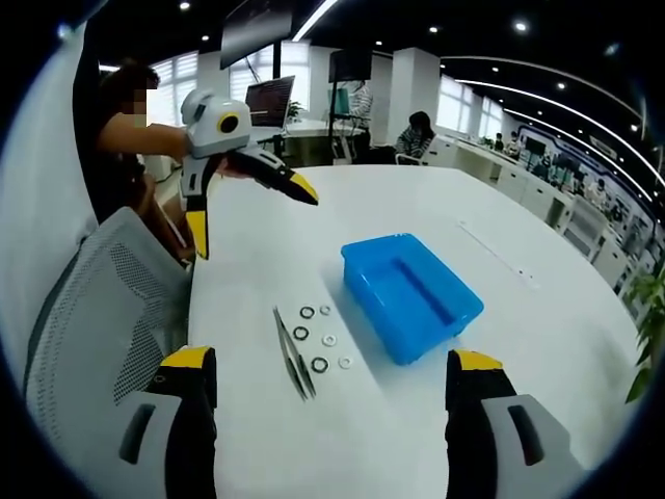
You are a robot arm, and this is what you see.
viewer distance to the tweezers located at [294, 364] - 20.9 cm.
estimated depth of pixel [335, 306] - 27.8 cm.
pixel [316, 126] camera distance - 229.4 cm.
pixel [407, 375] distance from viewpoint - 20.2 cm.
pixel [460, 390] distance from lens - 6.6 cm.
